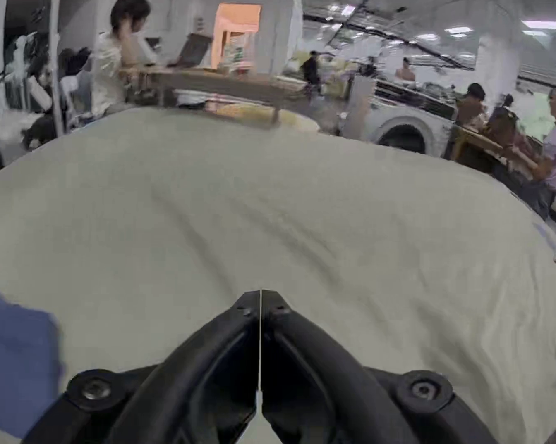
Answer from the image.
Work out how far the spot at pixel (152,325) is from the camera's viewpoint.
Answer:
roughly 20.8cm
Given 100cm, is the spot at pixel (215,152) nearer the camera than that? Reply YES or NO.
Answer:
YES
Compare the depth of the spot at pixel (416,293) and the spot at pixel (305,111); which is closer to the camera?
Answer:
the spot at pixel (416,293)
